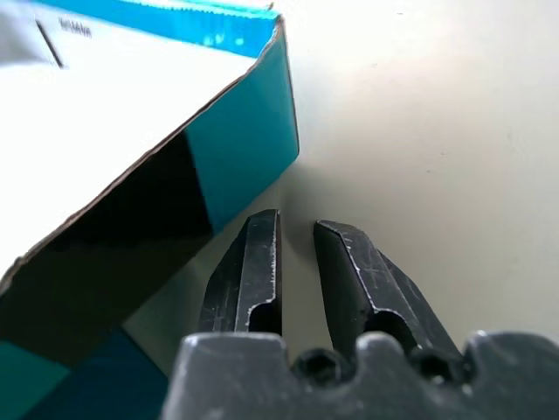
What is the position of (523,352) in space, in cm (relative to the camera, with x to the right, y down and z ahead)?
(3.6, 2.1, 5.0)

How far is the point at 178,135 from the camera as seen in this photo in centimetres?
6.7

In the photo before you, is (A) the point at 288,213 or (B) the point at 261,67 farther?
(A) the point at 288,213

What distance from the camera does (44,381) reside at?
0.225ft

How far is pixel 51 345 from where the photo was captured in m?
0.066

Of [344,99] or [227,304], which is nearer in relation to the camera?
[227,304]

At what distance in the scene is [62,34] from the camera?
15.3 centimetres

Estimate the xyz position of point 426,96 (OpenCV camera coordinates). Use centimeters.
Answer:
(5.7, -4.2, 12.9)

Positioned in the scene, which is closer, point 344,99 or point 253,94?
point 253,94

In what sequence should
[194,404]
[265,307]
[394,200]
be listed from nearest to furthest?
[194,404] → [265,307] → [394,200]

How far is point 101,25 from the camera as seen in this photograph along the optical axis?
13.6 cm

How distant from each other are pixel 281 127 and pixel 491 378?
0.070 meters

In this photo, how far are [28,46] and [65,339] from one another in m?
0.174

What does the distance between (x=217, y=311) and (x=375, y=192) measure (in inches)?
2.82

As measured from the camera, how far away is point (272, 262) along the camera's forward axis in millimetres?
70

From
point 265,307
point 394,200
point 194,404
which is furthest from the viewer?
point 394,200

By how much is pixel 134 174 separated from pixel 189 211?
1.7cm

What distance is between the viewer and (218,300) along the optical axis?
6.4cm

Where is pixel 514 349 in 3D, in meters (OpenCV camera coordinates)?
(0.035, 0.021, 0.050)

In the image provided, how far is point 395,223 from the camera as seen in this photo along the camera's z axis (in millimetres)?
108

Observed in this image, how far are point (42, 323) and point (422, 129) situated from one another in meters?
0.123

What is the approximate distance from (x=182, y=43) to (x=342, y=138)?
6.3cm

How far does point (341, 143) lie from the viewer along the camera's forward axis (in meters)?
0.124
